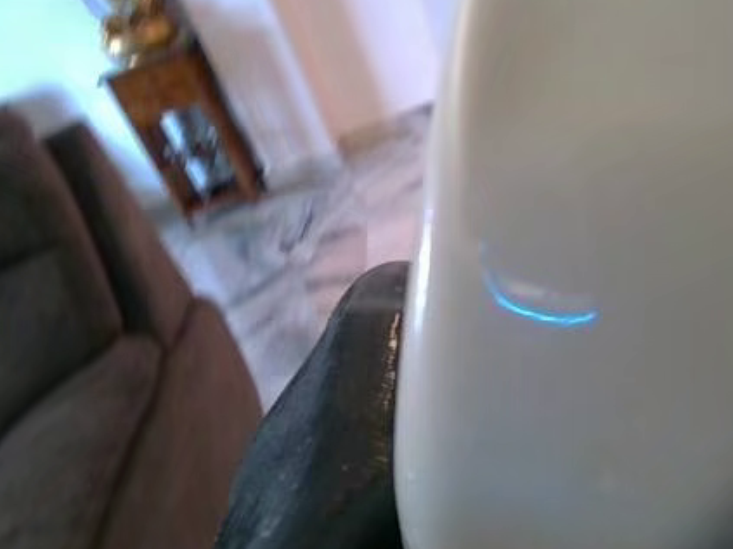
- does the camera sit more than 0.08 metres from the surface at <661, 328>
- No
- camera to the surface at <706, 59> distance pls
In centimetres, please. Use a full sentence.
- The distance from the camera to the surface at <706, 59> is 5.3 centimetres.
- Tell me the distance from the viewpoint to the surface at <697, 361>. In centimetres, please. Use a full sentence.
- In this image, the depth of the surface at <697, 361> is roughly 5.8 centimetres.
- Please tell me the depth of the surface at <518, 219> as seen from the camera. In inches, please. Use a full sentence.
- Along the camera's viewing axis, the surface at <518, 219> is 2.4 inches out.
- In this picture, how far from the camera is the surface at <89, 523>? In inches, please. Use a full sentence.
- In this image, the depth of the surface at <89, 523> is roughly 34.3 inches.
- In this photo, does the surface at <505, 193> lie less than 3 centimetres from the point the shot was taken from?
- No
